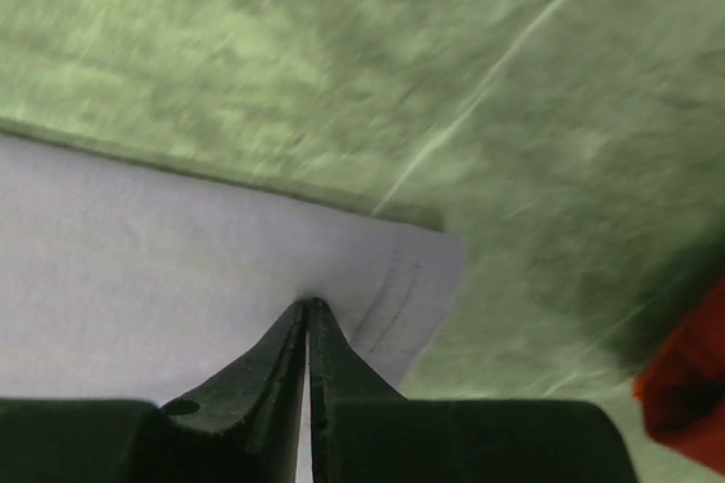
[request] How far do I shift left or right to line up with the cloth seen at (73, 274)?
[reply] 6 centimeters to the left
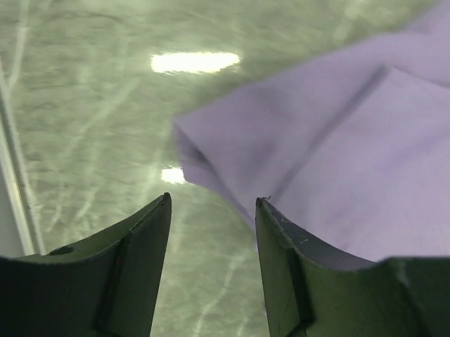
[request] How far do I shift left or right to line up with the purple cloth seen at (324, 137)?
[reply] 9 centimeters to the right
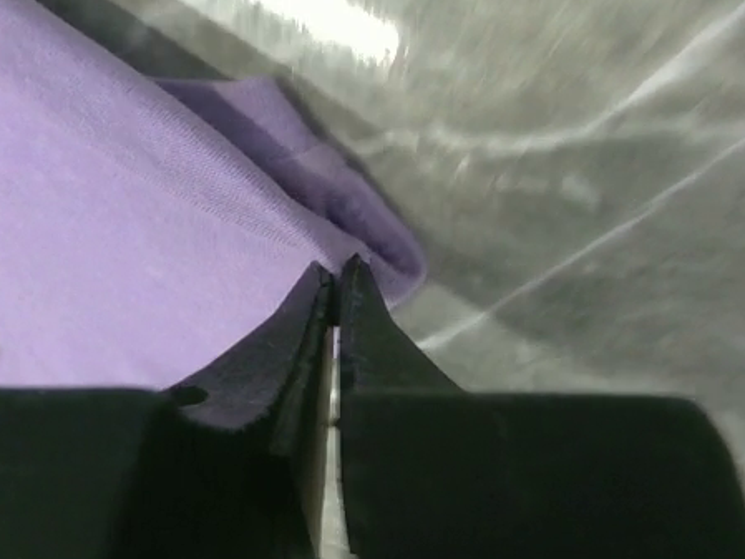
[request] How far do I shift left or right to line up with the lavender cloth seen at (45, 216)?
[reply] 8 centimeters to the left
